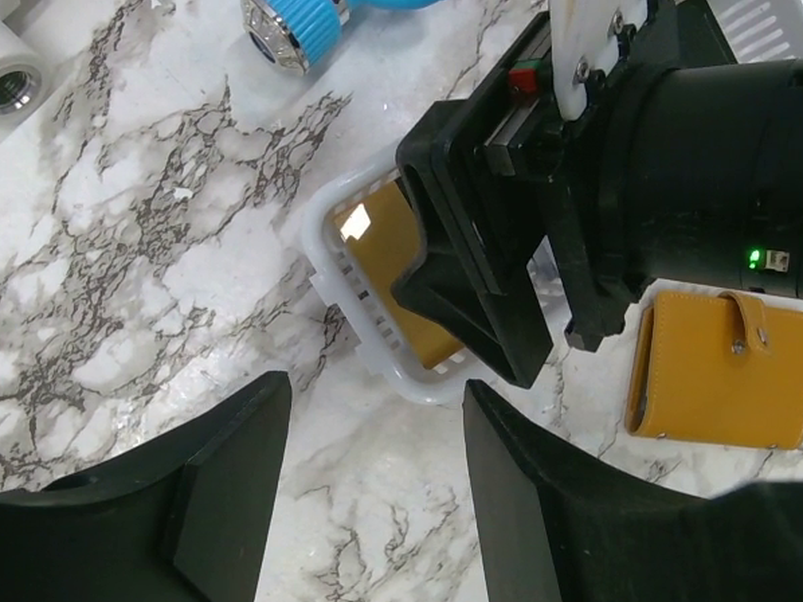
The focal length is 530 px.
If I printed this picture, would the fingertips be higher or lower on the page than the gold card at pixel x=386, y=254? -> Lower
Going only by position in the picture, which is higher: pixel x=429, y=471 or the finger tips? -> The finger tips
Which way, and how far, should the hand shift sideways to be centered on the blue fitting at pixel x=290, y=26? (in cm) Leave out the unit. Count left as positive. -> +3.5
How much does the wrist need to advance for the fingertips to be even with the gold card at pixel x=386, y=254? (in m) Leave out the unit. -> 0.104
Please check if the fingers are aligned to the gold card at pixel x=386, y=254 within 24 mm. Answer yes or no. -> No
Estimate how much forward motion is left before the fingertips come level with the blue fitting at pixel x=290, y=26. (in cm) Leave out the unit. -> 14.6
